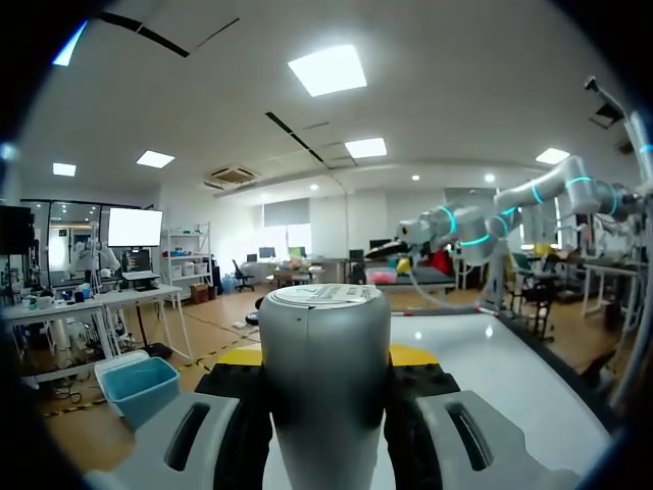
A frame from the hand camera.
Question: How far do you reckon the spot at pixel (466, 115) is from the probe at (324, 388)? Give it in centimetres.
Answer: approx. 312.4cm

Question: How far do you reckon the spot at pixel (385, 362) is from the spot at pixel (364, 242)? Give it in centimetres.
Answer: approx. 510.5cm

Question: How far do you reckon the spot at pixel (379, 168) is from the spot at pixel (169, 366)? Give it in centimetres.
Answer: approx. 421.2cm

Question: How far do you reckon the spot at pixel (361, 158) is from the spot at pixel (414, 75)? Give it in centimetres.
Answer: approx. 224.4cm

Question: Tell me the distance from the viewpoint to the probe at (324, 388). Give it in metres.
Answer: approx. 0.065m

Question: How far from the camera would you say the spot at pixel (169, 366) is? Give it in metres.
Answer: approx. 0.944m

